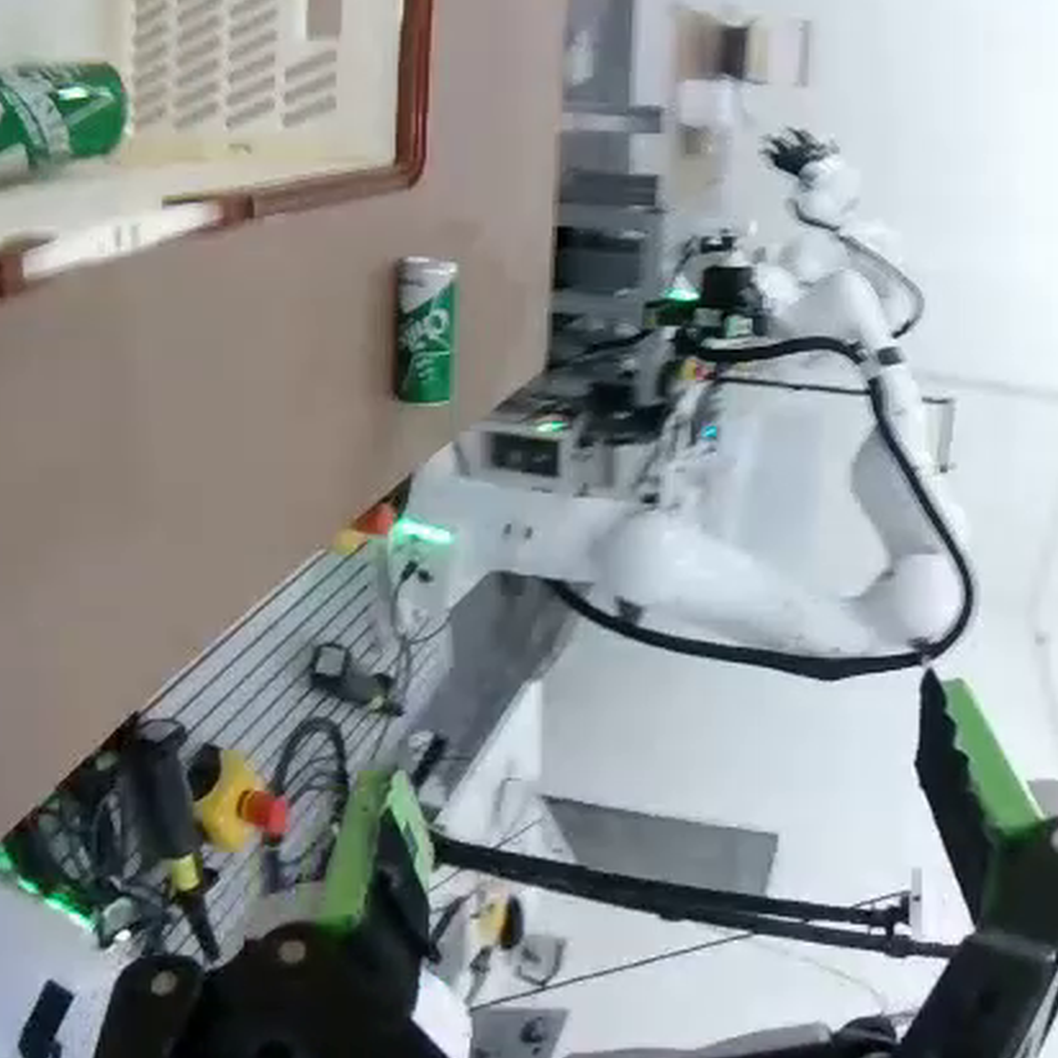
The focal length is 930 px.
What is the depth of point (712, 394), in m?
3.414
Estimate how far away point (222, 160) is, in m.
0.424
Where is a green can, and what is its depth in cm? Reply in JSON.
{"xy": [427, 283], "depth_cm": 82.0}
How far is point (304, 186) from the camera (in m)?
0.324
